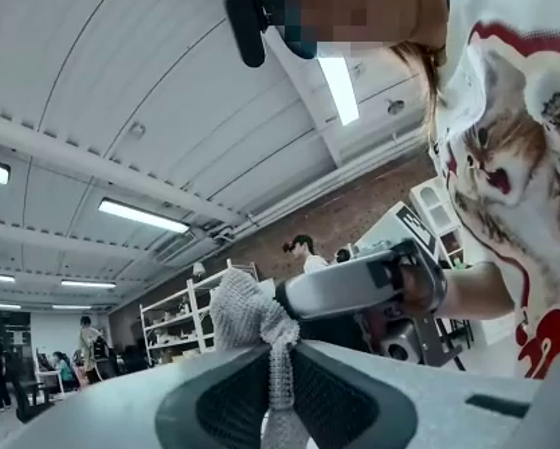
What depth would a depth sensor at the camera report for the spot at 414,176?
2.63 metres from the camera.

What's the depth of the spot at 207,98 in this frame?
Somewhere near 1.69 metres.

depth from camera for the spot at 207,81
That's 1.54 metres.

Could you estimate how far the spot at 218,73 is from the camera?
1.51 metres from the camera.

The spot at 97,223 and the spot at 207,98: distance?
2.58 metres

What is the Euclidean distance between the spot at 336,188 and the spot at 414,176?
Around 1.18 metres, point to point.

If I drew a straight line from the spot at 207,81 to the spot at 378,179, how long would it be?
Looks like 2.55 metres.

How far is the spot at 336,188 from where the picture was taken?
3.12 metres, roughly.

